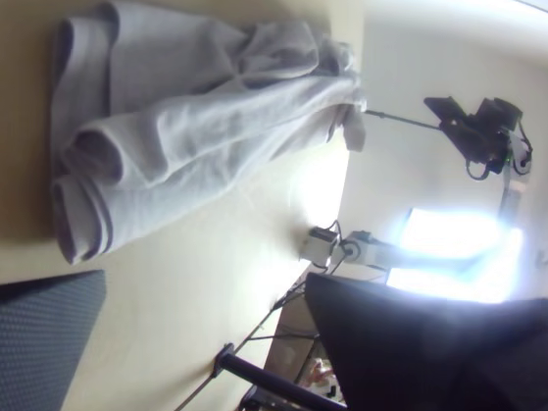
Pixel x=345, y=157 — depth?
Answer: 903 millimeters
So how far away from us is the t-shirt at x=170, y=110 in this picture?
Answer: 184 millimeters
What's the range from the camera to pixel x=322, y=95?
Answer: 387 millimeters
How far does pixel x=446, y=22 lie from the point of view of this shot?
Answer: 1327 millimeters
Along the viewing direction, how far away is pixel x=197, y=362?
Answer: 411 millimeters
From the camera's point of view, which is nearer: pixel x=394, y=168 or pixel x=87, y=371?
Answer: pixel x=87, y=371
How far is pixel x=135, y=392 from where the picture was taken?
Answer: 295 millimeters
